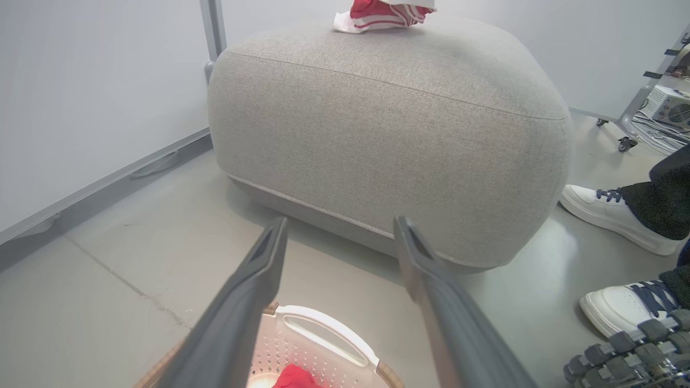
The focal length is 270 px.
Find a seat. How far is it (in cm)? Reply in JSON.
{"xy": [377, 118], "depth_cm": 33.2}
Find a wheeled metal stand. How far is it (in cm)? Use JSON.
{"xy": [625, 144], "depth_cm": 105.3}
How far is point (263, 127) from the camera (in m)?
0.410
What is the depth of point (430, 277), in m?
0.068
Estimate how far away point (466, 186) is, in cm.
32.2
